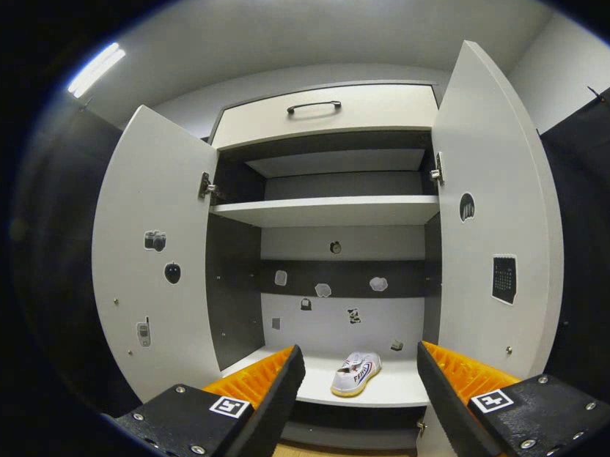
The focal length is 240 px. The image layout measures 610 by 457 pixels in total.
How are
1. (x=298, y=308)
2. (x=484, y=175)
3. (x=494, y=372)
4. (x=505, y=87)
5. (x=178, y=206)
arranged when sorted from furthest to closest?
(x=298, y=308) → (x=178, y=206) → (x=484, y=175) → (x=505, y=87) → (x=494, y=372)

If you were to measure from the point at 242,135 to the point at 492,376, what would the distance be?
0.61m

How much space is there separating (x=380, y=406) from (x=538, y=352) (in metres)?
0.43

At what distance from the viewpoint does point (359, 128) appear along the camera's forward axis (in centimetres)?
42.8

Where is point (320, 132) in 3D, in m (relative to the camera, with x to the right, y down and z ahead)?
(0.024, -0.229, 0.458)

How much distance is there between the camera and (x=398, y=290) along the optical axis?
2.078 feet

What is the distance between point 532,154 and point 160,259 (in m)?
0.51

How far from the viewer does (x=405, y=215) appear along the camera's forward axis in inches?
19.86

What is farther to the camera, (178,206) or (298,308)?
(298,308)

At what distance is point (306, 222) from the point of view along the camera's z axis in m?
0.66

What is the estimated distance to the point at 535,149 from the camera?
95 mm

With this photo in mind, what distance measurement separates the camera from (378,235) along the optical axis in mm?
674

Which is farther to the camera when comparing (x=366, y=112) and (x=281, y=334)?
(x=281, y=334)

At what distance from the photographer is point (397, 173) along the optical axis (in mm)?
670

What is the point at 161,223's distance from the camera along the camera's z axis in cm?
36.7

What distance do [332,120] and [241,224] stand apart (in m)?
0.40

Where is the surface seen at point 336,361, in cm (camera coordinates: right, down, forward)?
(7.2, 44.5, 58.6)

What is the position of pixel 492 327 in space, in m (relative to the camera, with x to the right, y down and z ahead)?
(0.168, 0.106, 0.146)

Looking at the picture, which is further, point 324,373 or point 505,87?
point 324,373

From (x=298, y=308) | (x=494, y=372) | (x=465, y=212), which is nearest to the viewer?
(x=494, y=372)

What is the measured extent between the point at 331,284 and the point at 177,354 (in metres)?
0.50

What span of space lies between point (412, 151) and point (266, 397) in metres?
0.59

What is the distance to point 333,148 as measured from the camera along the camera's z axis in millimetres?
526
